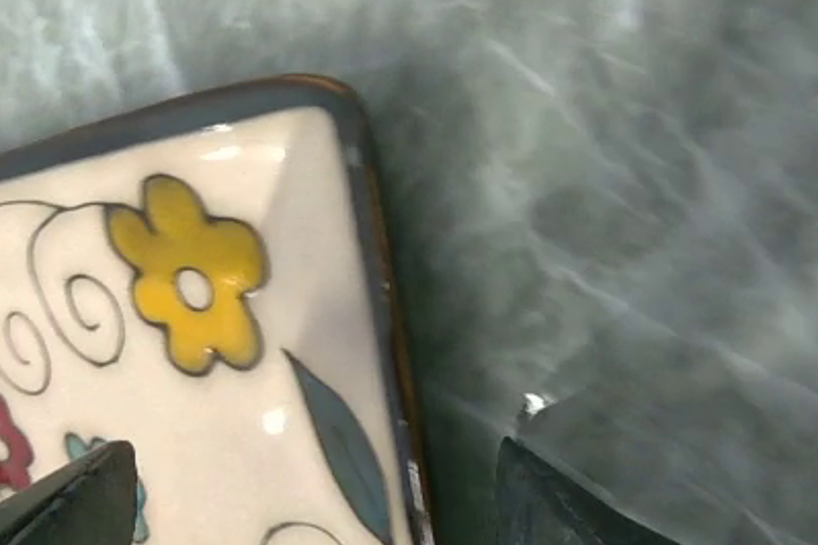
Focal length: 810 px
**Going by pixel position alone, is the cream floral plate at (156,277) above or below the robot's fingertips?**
above

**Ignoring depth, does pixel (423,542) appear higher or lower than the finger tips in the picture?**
lower

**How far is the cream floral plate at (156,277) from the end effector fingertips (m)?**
0.063 m

